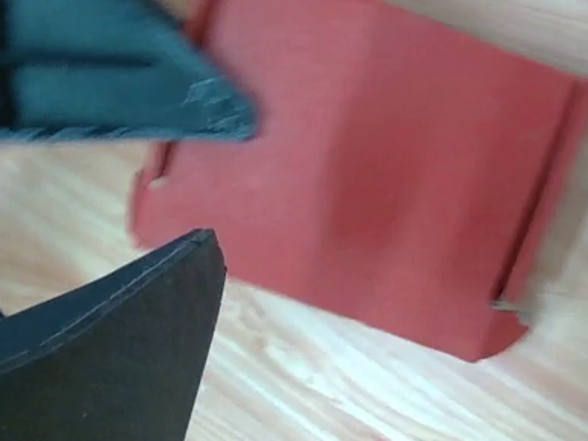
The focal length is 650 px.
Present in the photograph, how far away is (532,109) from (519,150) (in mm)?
14

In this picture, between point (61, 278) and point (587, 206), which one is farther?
point (61, 278)

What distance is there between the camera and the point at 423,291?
0.743ft

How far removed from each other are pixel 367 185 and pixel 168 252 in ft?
0.33

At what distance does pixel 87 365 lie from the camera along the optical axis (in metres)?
0.10

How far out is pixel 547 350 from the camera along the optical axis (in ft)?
0.75

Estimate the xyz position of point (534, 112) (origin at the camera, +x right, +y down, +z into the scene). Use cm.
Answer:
(8.0, -3.6, 20.6)

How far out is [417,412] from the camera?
26.1cm

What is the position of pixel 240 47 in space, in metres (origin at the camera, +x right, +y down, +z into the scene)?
(-0.017, -0.059, 0.224)

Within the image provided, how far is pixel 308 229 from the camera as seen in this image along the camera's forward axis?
231 mm

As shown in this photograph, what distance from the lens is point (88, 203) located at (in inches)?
14.46

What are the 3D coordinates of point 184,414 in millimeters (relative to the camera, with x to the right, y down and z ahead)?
(-20, 37, 135)

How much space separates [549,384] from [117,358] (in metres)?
0.18

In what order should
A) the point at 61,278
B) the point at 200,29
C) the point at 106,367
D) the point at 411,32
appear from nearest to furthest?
the point at 106,367 → the point at 411,32 → the point at 200,29 → the point at 61,278

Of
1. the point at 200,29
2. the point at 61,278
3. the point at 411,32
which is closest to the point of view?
the point at 411,32

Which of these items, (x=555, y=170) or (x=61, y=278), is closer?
(x=555, y=170)

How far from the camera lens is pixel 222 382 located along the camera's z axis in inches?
12.52

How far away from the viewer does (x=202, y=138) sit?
0.22 m

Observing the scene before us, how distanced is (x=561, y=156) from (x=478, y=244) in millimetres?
41

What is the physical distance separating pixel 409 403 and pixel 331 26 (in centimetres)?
15.0

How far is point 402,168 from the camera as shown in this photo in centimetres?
21.8

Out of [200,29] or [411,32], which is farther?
[200,29]

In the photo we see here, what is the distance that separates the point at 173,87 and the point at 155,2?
30 millimetres
